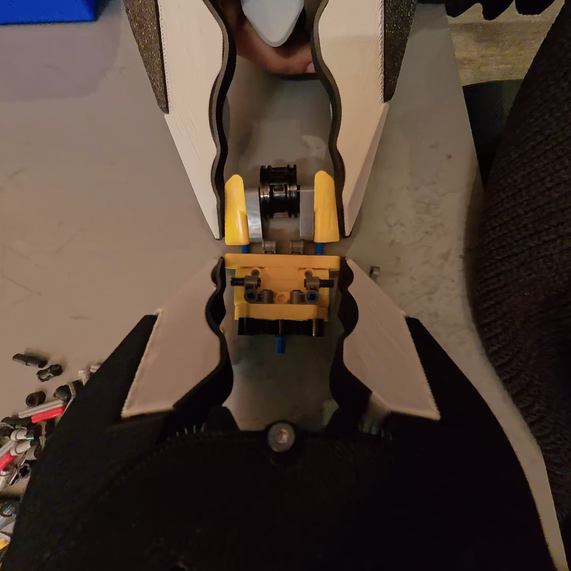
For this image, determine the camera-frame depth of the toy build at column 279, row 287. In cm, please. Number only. 14.3
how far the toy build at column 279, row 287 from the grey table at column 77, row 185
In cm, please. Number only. 15.2
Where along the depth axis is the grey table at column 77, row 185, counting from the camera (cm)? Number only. 16.0
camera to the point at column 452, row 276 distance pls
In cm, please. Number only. 15.3
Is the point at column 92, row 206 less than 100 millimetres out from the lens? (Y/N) N.
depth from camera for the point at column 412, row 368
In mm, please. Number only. 72
